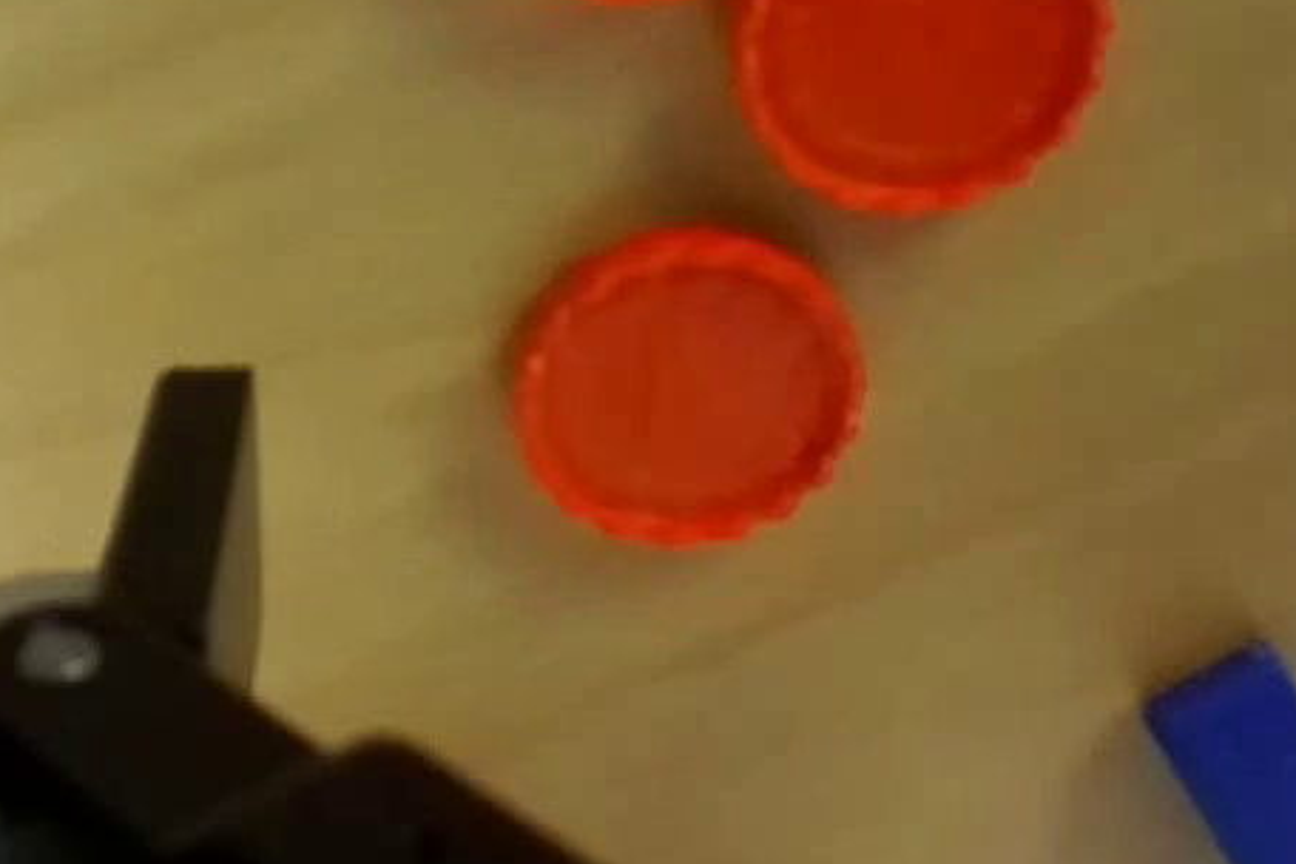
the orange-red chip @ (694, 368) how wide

3.2 centimetres

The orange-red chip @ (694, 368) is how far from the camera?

18.9 centimetres

